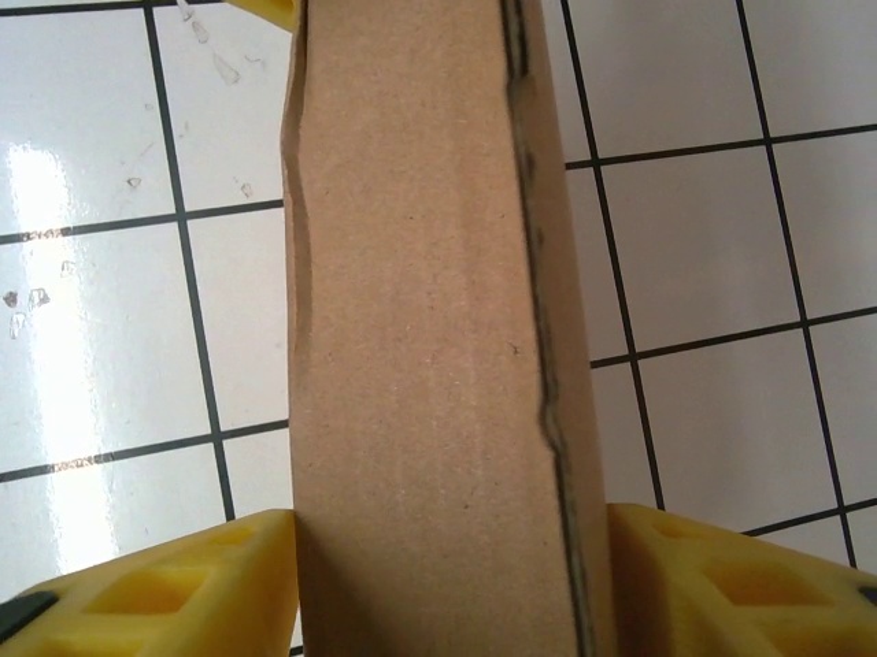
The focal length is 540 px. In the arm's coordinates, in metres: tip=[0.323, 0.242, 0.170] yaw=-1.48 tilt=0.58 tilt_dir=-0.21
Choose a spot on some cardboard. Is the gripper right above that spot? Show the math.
Cardboard: at (452, 512)
Going straight down, the gripper lands at: (450, 533)
Gap right in the picture ≈ -0.002 m
Gap up in the picture ≈ 0.007 m
Picture right, in the arm's axes = (cos(yaw), sin(yaw)) = (cos(-1.48), sin(-1.48)) = (0.091, -0.996)
Picture up, in the arm's axes = (-sin(yaw), cos(yaw)) = (0.996, 0.091)
Move = gap right × picture right + gap up × picture up = -0.002 × (0.091, -0.996) + 0.007 × (0.996, 0.091) = (0.007, 0.003) m
Target = tip + move = (0.323, 0.242) + (0.007, 0.003) = (0.330, 0.245) m
Distance to move = √(0.007² + 0.003²) = 0.008 m
Lined up (within 0.02 m)? 0.008 < 0.02, so yes
